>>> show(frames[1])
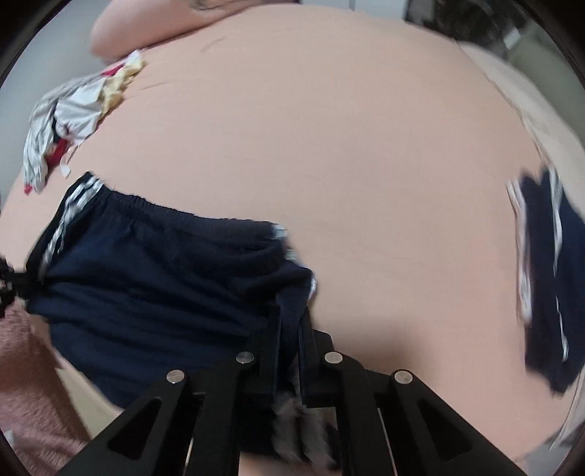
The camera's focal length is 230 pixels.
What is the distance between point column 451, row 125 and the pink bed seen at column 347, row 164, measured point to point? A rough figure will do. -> About 9 in
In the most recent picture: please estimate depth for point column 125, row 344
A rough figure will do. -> About 6 in
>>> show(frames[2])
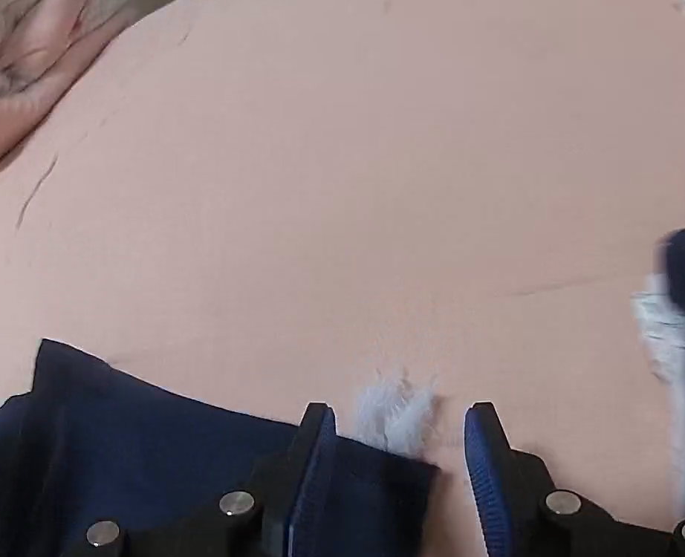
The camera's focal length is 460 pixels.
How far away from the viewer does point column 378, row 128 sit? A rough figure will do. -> About 12 in
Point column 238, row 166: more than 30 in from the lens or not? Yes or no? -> No
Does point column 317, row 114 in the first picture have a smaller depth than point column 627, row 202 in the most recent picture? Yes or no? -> No
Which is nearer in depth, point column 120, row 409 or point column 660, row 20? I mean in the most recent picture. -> Point column 120, row 409
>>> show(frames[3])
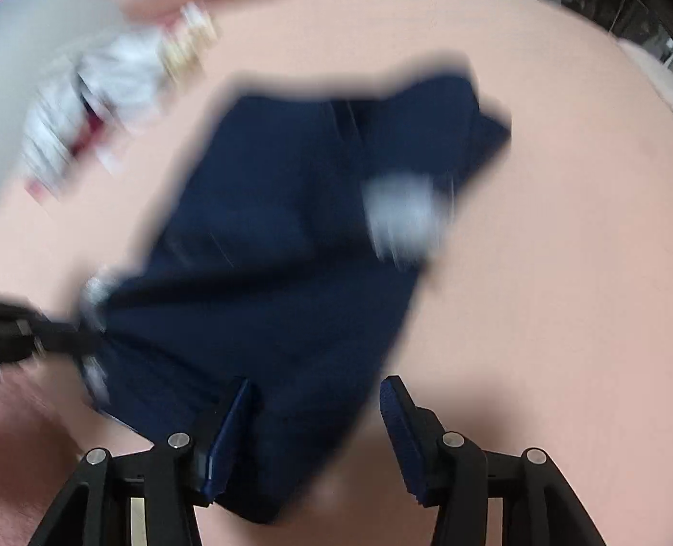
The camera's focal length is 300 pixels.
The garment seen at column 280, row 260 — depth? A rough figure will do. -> About 6 in
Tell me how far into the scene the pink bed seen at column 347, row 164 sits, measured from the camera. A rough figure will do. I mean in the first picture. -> About 9 in
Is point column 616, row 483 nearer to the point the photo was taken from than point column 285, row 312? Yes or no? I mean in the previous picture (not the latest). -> Yes
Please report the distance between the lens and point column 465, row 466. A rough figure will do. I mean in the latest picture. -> About 2 in
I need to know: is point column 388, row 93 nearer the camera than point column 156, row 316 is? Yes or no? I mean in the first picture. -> No
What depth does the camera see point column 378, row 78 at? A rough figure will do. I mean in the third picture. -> About 10 in
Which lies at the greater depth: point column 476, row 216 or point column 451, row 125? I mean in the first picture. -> Point column 451, row 125
